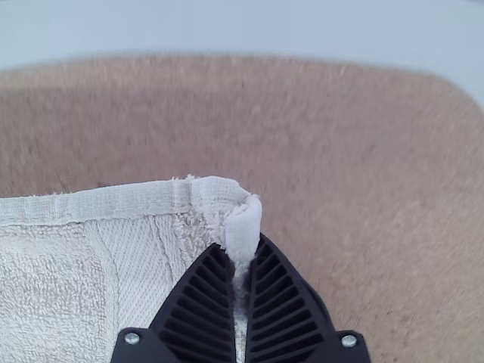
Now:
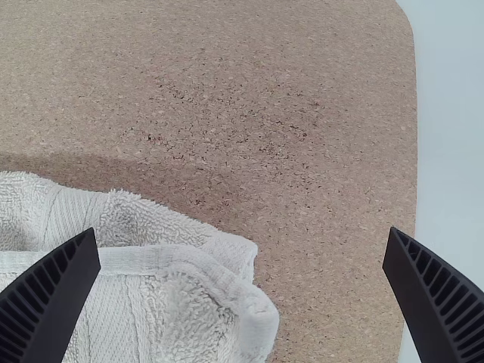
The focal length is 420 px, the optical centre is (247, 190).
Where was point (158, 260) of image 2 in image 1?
moved
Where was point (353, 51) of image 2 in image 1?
[447, 223]
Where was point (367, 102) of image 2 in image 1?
[462, 290]
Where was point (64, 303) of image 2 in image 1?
on the gripper
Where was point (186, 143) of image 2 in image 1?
out of view
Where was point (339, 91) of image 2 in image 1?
[434, 289]
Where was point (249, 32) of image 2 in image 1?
[323, 233]
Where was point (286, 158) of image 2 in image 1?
out of view
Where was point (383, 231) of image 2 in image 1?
out of view
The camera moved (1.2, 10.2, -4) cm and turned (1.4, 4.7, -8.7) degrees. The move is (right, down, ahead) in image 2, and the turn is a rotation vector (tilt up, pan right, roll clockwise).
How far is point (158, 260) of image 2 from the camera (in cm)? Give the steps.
Same point in image 1: it moved, so can't triangulate
Depth by eye ~ 14.5 cm
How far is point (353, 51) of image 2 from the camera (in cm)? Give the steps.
Same point in image 1: (447, 223)
Lens distortion: too large to triangulate
Depth by eye ~ 20.1 cm
